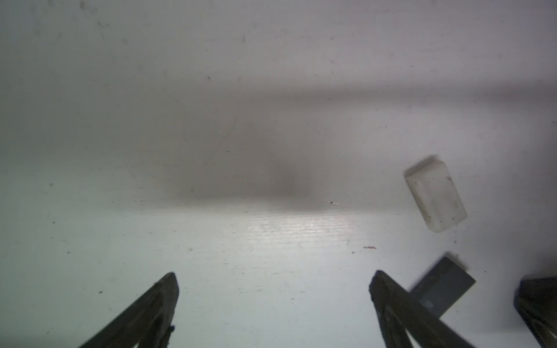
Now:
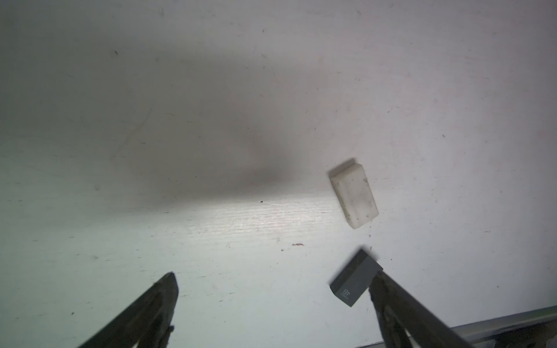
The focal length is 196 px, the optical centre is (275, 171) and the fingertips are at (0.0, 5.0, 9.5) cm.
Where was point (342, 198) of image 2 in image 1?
[420, 199]
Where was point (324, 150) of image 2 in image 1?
[397, 148]
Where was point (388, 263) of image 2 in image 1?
[481, 275]
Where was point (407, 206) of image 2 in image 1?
[506, 208]
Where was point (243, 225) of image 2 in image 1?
[313, 225]
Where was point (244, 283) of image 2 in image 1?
[314, 284]
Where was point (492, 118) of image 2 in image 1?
out of view
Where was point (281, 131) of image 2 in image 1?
[350, 132]
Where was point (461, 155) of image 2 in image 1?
out of view
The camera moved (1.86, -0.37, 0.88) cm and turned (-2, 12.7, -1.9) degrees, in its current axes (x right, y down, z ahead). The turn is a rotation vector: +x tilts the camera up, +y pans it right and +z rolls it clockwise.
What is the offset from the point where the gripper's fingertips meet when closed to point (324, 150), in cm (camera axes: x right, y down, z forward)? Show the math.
Same point in image 1: (397, 148)
Lens distortion: small
Without the rotation = (397, 148) rotated by (2, -12.7, 1.9) degrees = (344, 147)
Parallax in x = 344 - 324 = 20 px
Pixels from centre = 344 - 275 = 69 px
Depth = (focal length * move right - pixels from centre * move ahead) / parallax = (196 * 1.86 - 69 * 0.88) / 20 = (364.56 - 60.72) / 20 = 303.84 / 20 = 15.2 cm
Right of the camera = (x - centre x) * depth / focal length = (324 - 275) * 15.2 / 196 = 3.8 cm
Down from the camera = (y - centre y) * depth / focal length = (150 - 171) * 15.2 / 196 = -1.6 cm
From the fingertips = (right, down, depth) - fingertips = (3.8, -1.6, 15.2) - (0.0, 5.0, 9.5) = (3.8, -6.6, 5.7) cm
Would closing now pinch that exact spot? no
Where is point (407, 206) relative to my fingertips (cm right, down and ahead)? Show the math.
Same point in image 1: (506, 208)
Lens distortion: small
Without the rotation = (506, 208) rotated by (2, -12.7, 1.9) degrees = (421, 200)
Parallax in x = 421 - 407 = 14 px
Pixels from centre = 421 - 275 = 146 px
Depth = (focal length * move right - pixels from centre * move ahead) / parallax = (196 * 1.86 - 146 * 0.88) / 14 = (364.56 - 128.48) / 14 = 236.08 / 14 = 16.9 cm
Right of the camera: about 11.4 cm
Down from the camera: about 2.8 cm
From the fingertips = (right, down, depth) - fingertips = (11.4, 2.8, 16.9) - (0.0, 5.0, 9.5) = (11.4, -2.2, 7.4) cm
Would closing now pinch that exact spot? no
